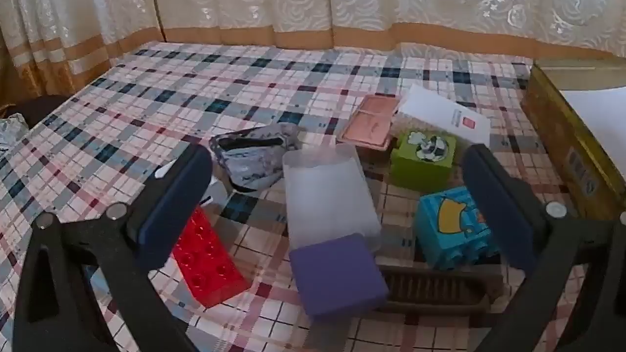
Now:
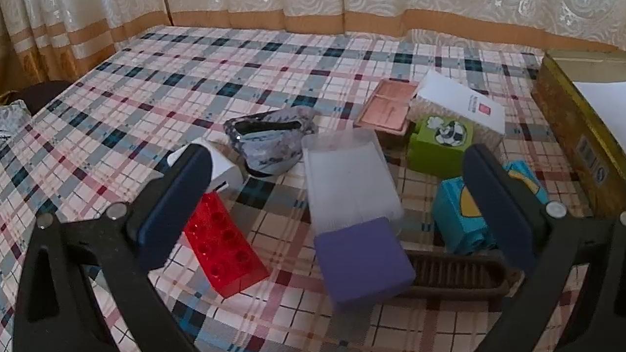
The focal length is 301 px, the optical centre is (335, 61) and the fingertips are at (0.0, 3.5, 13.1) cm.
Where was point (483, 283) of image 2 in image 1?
[462, 299]
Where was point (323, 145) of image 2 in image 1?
[305, 161]
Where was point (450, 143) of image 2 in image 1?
[431, 158]
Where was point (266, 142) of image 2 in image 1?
[248, 158]
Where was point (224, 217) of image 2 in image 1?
[208, 231]
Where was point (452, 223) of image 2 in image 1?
[430, 239]
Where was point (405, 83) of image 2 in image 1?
[391, 98]
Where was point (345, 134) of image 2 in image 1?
[327, 150]
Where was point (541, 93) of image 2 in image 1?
[530, 104]
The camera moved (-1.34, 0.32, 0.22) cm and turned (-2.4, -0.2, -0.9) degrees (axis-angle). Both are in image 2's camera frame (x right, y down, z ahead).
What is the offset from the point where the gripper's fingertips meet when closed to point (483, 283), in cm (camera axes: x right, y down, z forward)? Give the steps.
In image 1: (462, 299)
Lens distortion: too large to triangulate
Depth by eye ≈ 11.2 cm
Right of the camera ≈ 7.8 cm
Down from the camera ≈ 11.7 cm
From the fingertips = (right, down, depth) - fingertips = (7.8, 11.7, 11.2) - (0.0, 3.5, 13.1) = (7.8, 8.2, -1.9) cm
Is that point where the fingertips would close? no
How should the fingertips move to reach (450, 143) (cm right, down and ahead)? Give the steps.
In image 1: (431, 158)
Lens distortion: too large to triangulate
Depth by eye ≈ 18.5 cm
Right of the camera ≈ 7.6 cm
Down from the camera ≈ 5.5 cm
From the fingertips = (right, down, depth) - fingertips = (7.6, 5.5, 18.5) - (0.0, 3.5, 13.1) = (7.6, 2.0, 5.4) cm
Is that point where the fingertips would close? no
